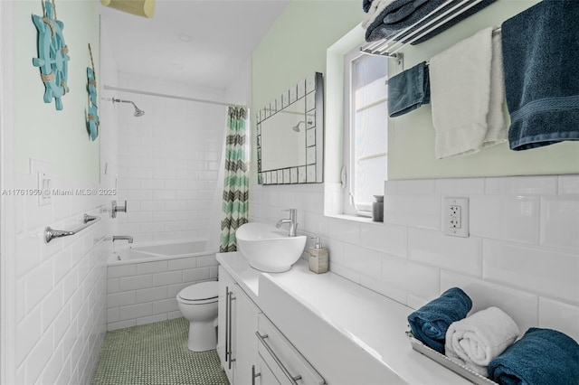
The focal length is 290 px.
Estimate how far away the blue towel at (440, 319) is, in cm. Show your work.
Opposite edges: (458, 287), (424, 344)
True size ≈ 17.0 cm
Apparent size = √((458 − 424)² + (344 − 287)²) = 66 px
Depth = focal length × true size / apparent size = 290 × 17.0 / 66 = 74.7 cm
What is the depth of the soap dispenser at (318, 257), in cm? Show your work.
Opposite edges: (318, 237), (318, 274)
True size ≈ 19.6 cm
Apparent size = 274 − 237 = 37 px
Depth = focal length × true size / apparent size = 290 × 19.6 / 37 = 153.6 cm
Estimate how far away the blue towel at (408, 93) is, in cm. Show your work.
Opposite edges: (426, 61), (390, 117)
True size ≈ 23.5 cm
Apparent size = √((426 − 390)² + (117 − 61)²) = 67 px
Depth = focal length × true size / apparent size = 290 × 23.5 / 67 = 101.7 cm
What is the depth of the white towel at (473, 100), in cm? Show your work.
Opposite edges: (463, 40), (471, 153)
True size ≈ 33.1 cm
Apparent size = √((471 − 463)² + (153 − 40)²) = 113 px
Depth = focal length × true size / apparent size = 290 × 33.1 / 113 = 84.9 cm
